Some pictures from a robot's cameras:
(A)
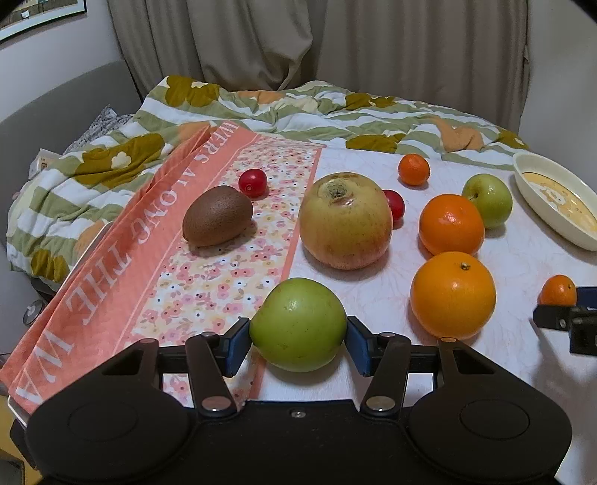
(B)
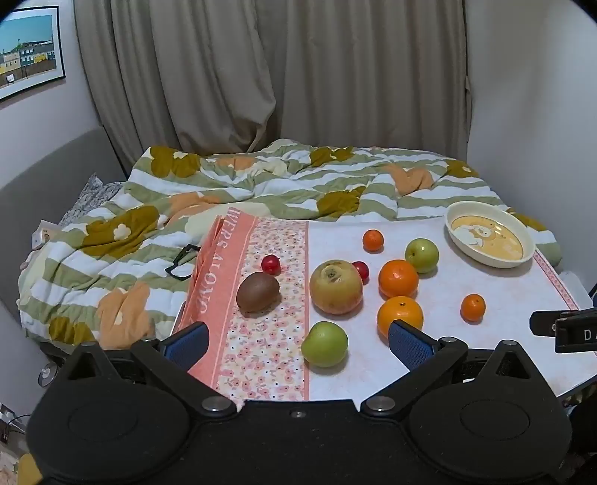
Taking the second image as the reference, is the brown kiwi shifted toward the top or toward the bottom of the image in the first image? toward the top
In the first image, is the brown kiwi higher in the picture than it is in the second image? yes
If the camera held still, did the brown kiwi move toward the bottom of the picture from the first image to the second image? yes
